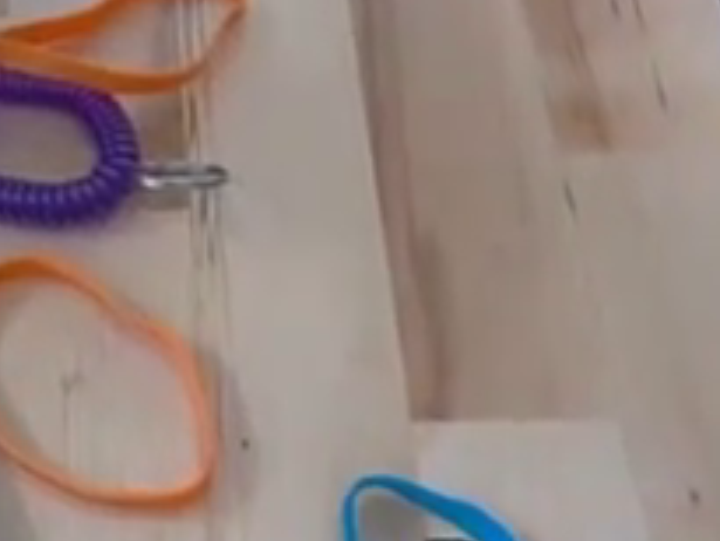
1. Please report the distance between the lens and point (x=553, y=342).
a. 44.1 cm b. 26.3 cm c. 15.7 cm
b
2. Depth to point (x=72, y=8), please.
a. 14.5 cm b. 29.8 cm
b
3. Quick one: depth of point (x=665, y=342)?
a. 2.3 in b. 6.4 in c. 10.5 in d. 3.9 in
c
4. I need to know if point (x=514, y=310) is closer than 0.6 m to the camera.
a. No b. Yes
b
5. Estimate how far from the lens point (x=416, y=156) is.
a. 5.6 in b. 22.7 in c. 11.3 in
c
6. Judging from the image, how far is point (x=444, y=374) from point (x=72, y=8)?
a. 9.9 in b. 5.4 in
b
